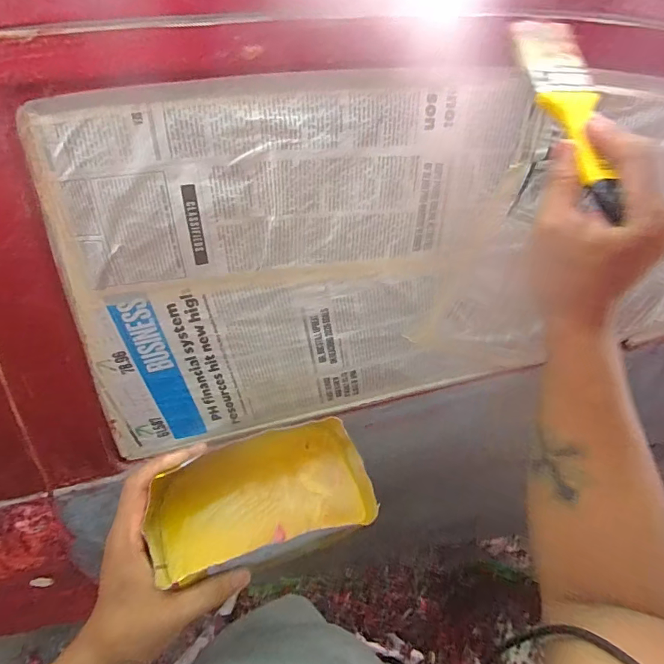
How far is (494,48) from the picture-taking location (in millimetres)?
360

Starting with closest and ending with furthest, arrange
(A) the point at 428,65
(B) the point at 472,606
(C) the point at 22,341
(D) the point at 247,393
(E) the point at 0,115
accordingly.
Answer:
(E) the point at 0,115, (A) the point at 428,65, (C) the point at 22,341, (D) the point at 247,393, (B) the point at 472,606

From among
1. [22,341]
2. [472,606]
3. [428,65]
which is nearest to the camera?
[428,65]

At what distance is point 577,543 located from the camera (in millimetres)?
355

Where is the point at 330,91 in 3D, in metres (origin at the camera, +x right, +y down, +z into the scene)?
(-0.002, -0.190, 0.353)

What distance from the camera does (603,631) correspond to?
1.106ft

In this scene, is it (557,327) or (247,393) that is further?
(247,393)

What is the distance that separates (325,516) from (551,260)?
0.277 m

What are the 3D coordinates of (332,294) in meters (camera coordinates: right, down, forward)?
(0.000, -0.037, 0.447)

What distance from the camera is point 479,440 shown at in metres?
0.573

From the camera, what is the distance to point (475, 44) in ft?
1.171

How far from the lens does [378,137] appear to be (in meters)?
0.378

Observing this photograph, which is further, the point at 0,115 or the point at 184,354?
the point at 184,354

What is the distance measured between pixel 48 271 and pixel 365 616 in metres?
1.355

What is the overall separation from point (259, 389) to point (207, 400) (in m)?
0.059

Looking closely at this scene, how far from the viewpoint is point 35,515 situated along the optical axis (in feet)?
1.738

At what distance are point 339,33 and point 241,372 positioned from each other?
32.1 cm

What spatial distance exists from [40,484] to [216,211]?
0.386 metres

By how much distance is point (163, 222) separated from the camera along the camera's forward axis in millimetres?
367

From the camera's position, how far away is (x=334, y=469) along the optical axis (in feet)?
1.392

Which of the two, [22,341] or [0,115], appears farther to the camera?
[22,341]

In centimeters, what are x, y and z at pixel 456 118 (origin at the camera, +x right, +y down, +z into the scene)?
(10.5, -18.2, 38.5)

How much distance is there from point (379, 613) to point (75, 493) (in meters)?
1.139
